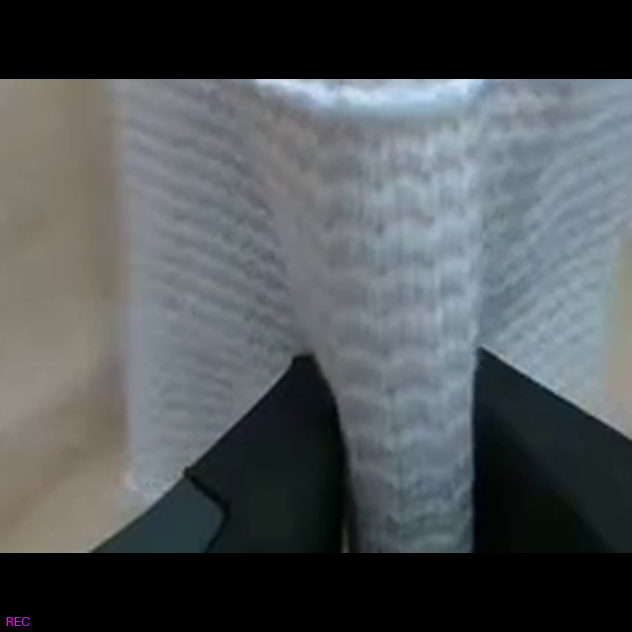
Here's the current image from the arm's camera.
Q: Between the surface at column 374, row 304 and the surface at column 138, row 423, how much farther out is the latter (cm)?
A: 7.0 centimetres
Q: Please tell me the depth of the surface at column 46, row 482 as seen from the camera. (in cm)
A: 15.7 centimetres
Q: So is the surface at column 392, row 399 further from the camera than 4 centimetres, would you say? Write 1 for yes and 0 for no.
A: 1
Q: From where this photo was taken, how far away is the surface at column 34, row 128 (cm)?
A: 14.1 centimetres
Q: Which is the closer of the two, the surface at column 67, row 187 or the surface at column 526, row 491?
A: the surface at column 526, row 491
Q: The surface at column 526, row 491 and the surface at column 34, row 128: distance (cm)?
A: 9.5 centimetres
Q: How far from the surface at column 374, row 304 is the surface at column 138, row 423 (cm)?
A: 8.0 centimetres
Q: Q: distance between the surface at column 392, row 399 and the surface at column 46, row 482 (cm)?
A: 8.6 centimetres
